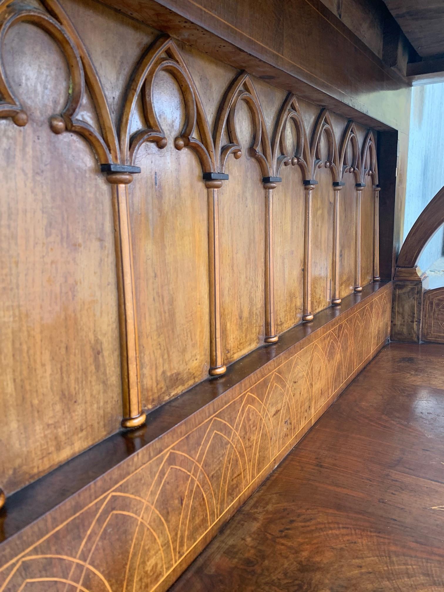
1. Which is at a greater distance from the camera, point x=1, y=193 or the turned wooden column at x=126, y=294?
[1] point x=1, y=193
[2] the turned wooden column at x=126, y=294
[2] the turned wooden column at x=126, y=294
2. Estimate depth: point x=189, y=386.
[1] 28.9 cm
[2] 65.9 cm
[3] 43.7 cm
[2] 65.9 cm
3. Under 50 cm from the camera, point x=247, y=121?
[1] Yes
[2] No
[2] No
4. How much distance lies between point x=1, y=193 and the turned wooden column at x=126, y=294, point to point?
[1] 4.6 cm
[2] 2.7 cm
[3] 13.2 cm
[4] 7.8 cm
[3] 13.2 cm
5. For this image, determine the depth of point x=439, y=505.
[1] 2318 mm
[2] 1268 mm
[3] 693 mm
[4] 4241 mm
[3] 693 mm
